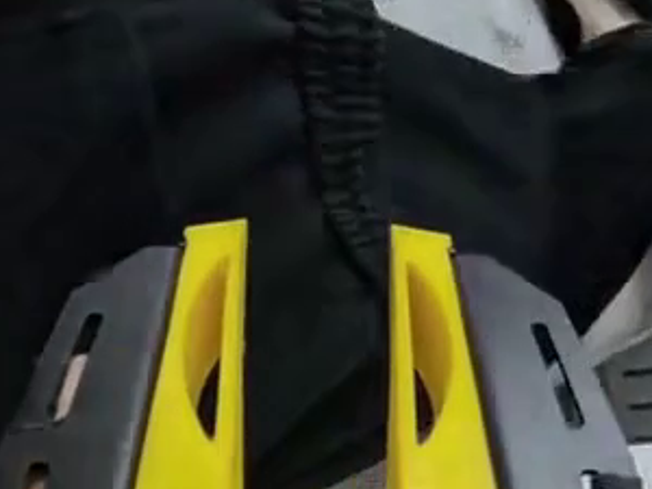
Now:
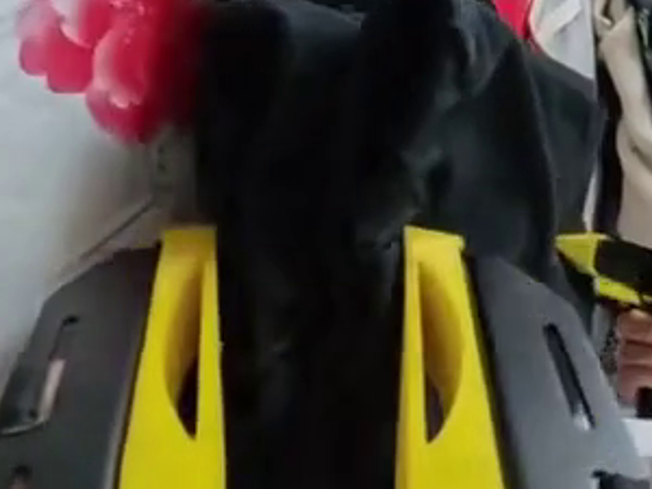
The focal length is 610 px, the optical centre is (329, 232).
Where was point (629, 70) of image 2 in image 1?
out of view
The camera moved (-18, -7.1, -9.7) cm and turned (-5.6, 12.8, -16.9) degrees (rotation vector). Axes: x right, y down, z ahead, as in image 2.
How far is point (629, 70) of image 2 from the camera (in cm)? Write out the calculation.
In image 1: out of view, so can't triangulate
Estimated depth ≈ 71.5 cm
